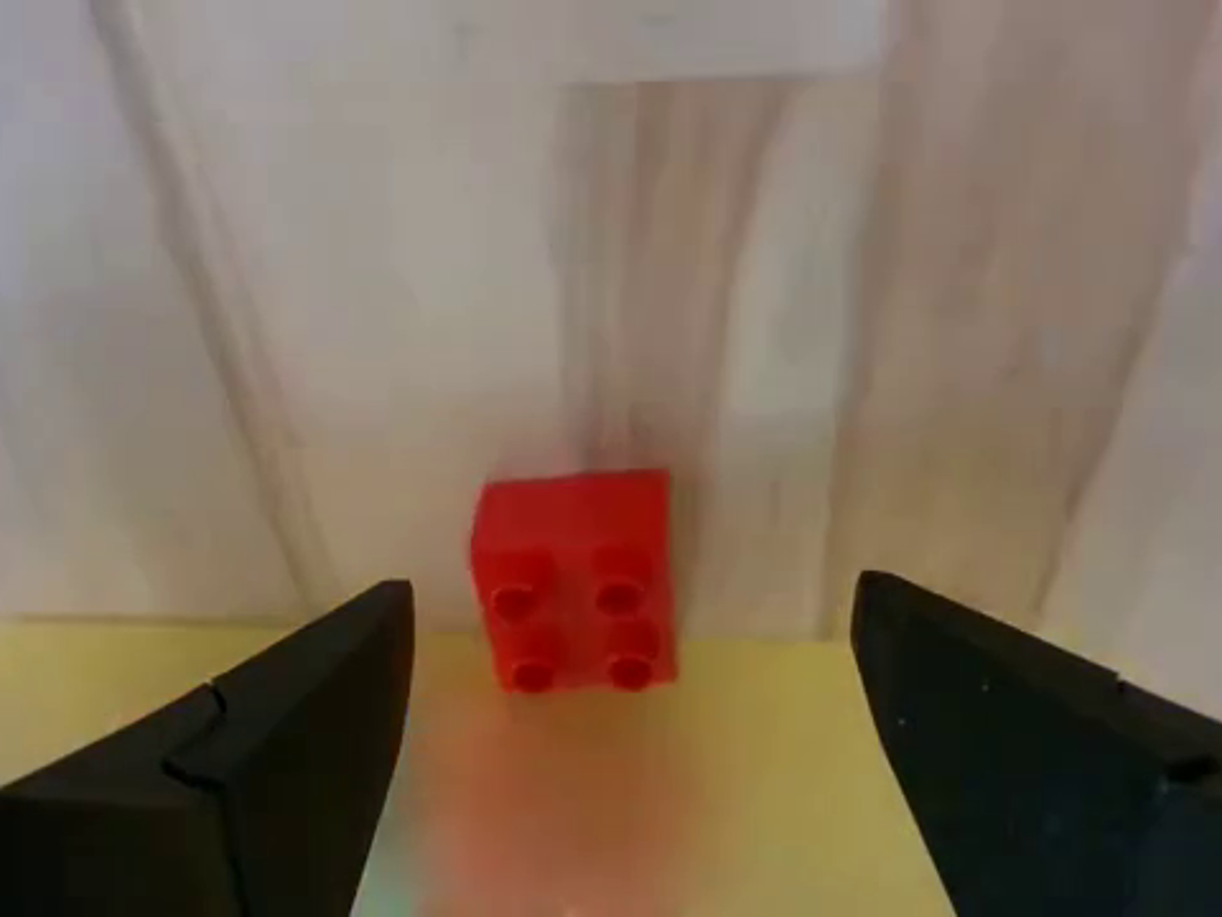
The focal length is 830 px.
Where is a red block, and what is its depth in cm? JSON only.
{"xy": [571, 533], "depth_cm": 12.6}
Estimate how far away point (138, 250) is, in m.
0.124
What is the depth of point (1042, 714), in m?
0.071
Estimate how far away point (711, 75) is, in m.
0.105
